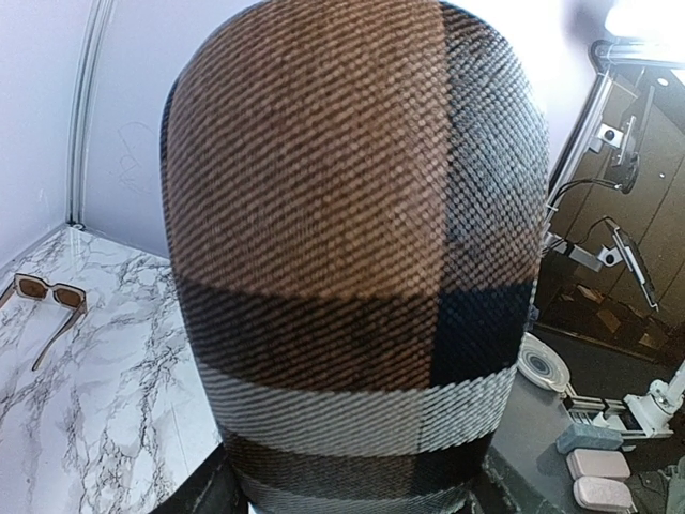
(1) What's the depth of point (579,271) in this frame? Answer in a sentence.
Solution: By my estimate, point (579,271) is 9.5 feet from the camera.
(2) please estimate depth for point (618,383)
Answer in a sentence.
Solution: The camera sees point (618,383) at a depth of 8.9 feet.
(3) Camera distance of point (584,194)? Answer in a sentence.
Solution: Point (584,194) appears at a camera distance of 8.0 feet.
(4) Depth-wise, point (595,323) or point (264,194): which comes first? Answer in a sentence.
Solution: Out of point (595,323) and point (264,194), closest to the camera is point (264,194).
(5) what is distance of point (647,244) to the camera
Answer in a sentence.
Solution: In this image, the depth of point (647,244) is roughly 8.7 feet.
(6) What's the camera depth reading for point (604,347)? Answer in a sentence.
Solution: In this image, the depth of point (604,347) is roughly 10.8 feet.
